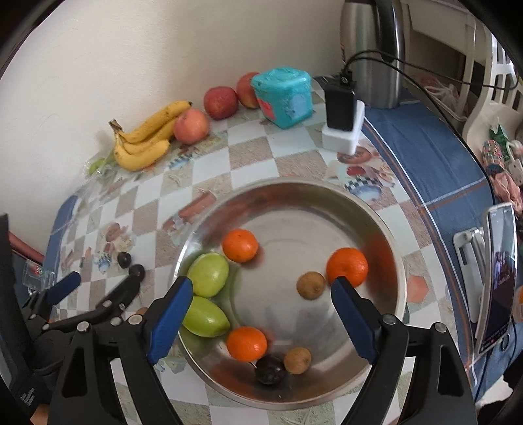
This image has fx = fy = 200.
width of the small brown fruit near <311, 283>? Round it. 1 inch
Which is nearest the camera out of the metal bowl and the small brown fruit near <311, 283>? The small brown fruit
